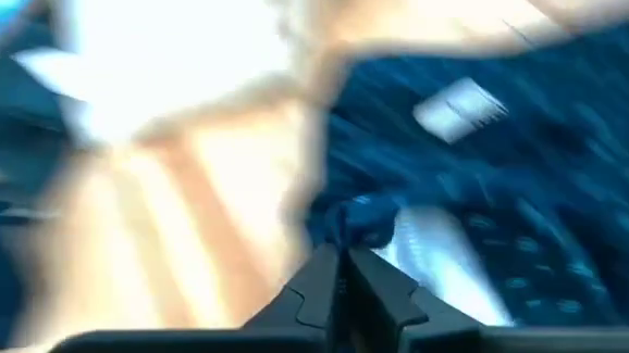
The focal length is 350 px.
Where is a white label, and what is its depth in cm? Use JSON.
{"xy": [455, 113], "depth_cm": 18.8}
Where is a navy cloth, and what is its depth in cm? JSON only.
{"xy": [547, 173], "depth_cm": 16.8}
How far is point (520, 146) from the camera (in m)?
0.17
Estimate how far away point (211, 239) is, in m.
0.25
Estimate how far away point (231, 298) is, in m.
0.24
